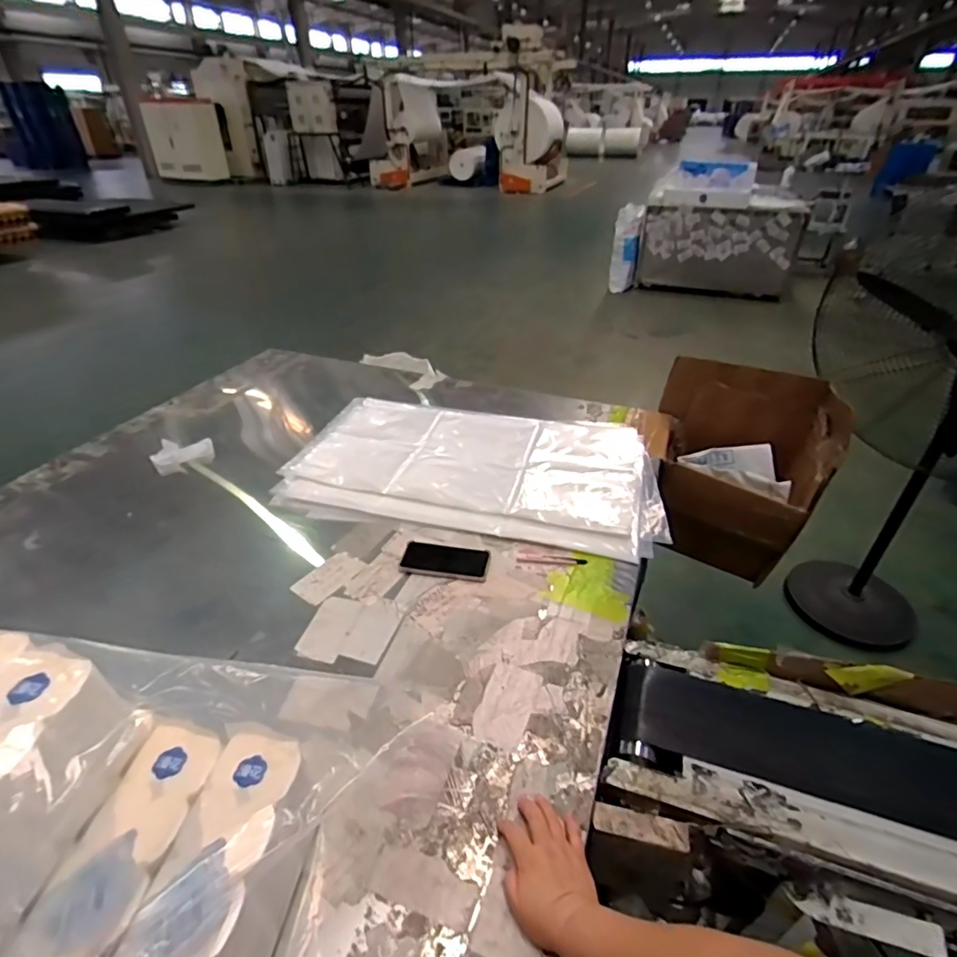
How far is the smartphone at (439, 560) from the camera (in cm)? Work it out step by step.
Opposite edges: (401, 556), (487, 568)
Actual size parallel to the image plane ~ 16.3 cm
Apparent size = sqrt((487 - 401)**2 + (568 - 556)**2) = 87 px
Focal length ~ 530 px
Depth = focal length * actual size / apparent size = 530 * 16.3 / 87 = 99.3 cm
